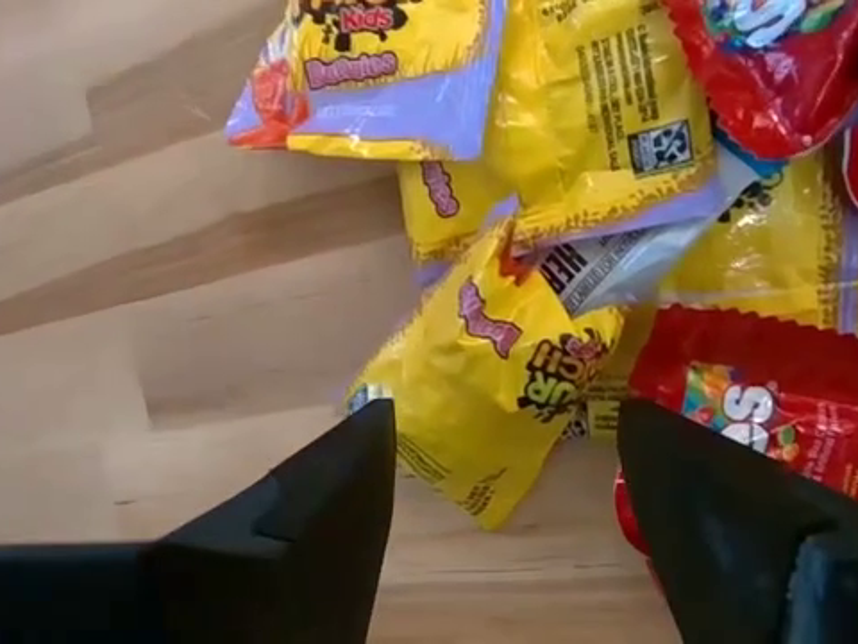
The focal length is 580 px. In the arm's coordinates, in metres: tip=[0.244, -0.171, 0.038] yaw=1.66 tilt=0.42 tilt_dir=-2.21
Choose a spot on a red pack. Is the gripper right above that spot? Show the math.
Red pack: at (839, 405)
Spot straight below the gripper: (536, 403)
Error right in the image ≈ 0.064 m
Error up in the image ≈ -0.001 m
Image right, in the arm's axes = (cos(yaw), sin(yaw)) = (cos(1.66), sin(1.66)) = (-0.089, 0.996)
Image up, in the arm's axes = (-sin(yaw), cos(yaw)) = (-0.996, -0.089)
Move = error right · image right + error up · image up = 0.064 · (-0.089, 0.996) + (-0.001) · (-0.996, -0.089) = (-0.005, 0.064) m
Target = tip + move = (0.244, -0.171) + (-0.005, 0.064) = (0.239, -0.107) m
Length of the move = √((-0.005)² + 0.064²) = 0.064 m
Lined up (within 0.02 m)? 0.064 ≥ 0.02, so no
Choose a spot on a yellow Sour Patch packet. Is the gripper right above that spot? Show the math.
Yellow Sour Patch packet: at (485, 369)
Spot straight below the gripper: (536, 403)
Error right in the image ≈ -0.009 m
Error up in the image ≈ 0.008 m
Image right, in the arm's axes = (cos(yaw), sin(yaw)) = (cos(1.66), sin(1.66)) = (-0.089, 0.996)
Image up, in the arm's axes = (-sin(yaw), cos(yaw)) = (-0.996, -0.089)
Move = error right · image right + error up · image up = -0.009 · (-0.089, 0.996) + 0.008 · (-0.996, -0.089) = (-0.007, -0.010) m
Target = tip + move = (0.244, -0.171) + (-0.007, -0.010) = (0.237, -0.181) m
Length of the move = √((-0.007)² + (-0.010)²) = 0.012 m
Lined up (within 0.02 m)? 0.012 < 0.02, so yes
